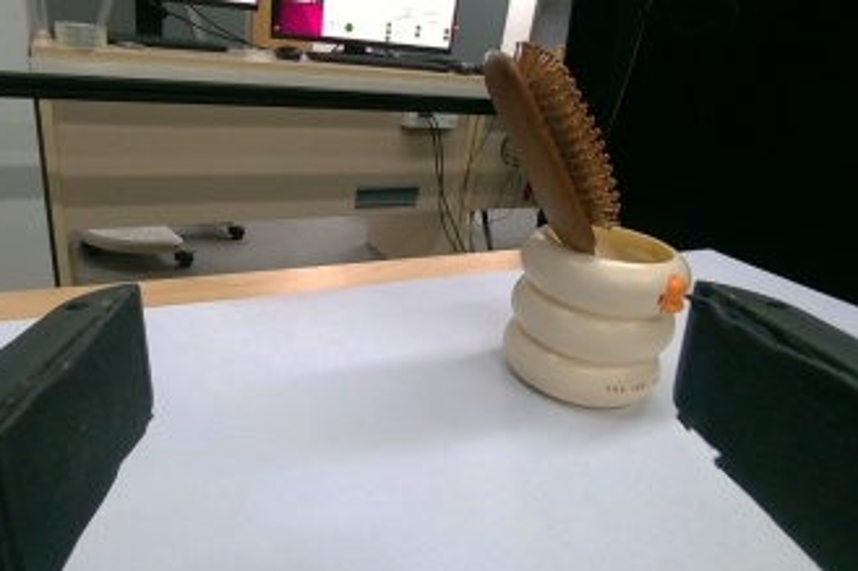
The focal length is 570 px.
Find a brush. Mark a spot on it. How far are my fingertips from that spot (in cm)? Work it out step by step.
Where the fingertips would meet: pixel (399, 308), depth ≈ 11.4 cm
Brush: pixel (535, 95), depth ≈ 30.5 cm
Ahead = object depth − fingertip depth = 30.5 − 11.4 = 19.1 cm
Right of the fingertips ≈ 9.0 cm
Down from the fingertips ≈ -10.3 cm
Total distance = √(ahead² + right² + down²) = √(19.1² + 9.0² + (-10.3)²) = 23.5 cm
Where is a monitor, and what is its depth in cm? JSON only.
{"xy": [355, 3], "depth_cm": 176.3}
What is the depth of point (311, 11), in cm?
173.1
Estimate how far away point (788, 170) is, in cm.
129.1
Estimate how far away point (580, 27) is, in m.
1.42
